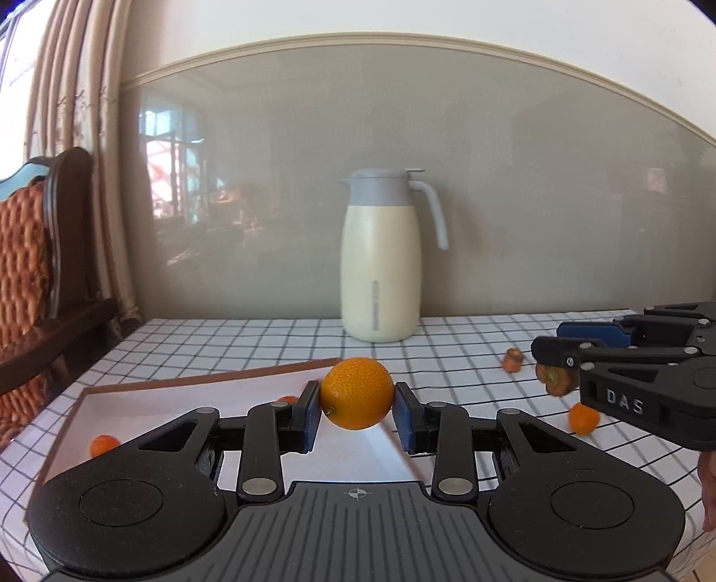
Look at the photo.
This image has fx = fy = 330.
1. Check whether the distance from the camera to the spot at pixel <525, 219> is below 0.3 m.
No.
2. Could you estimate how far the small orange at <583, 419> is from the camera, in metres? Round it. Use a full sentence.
From the viewpoint of this photo, the small orange at <583, 419> is 0.29 m away.
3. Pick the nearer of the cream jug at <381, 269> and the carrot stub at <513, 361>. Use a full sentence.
Between the cream jug at <381, 269> and the carrot stub at <513, 361>, the lens is nearest to the carrot stub.
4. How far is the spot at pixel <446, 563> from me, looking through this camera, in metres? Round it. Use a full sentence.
The camera's distance to the spot at pixel <446, 563> comes out to 0.04 m.
